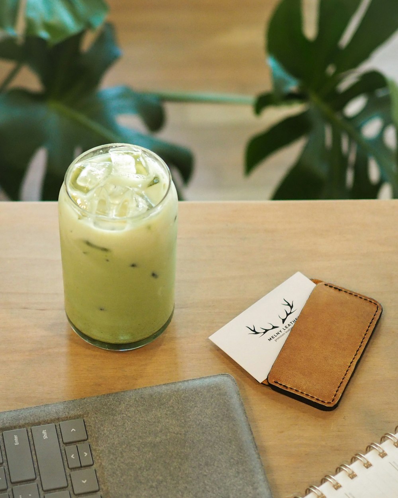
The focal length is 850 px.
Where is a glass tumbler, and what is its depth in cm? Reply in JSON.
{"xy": [118, 245], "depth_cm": 49.2}
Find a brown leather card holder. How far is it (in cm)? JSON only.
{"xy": [325, 346], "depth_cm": 56.1}
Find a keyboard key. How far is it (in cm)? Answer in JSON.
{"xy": [49, 457], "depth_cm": 49.5}
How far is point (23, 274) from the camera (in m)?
0.597
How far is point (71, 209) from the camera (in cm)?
49.8
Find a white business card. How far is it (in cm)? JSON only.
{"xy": [264, 326], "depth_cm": 57.7}
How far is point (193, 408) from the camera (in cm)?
52.3
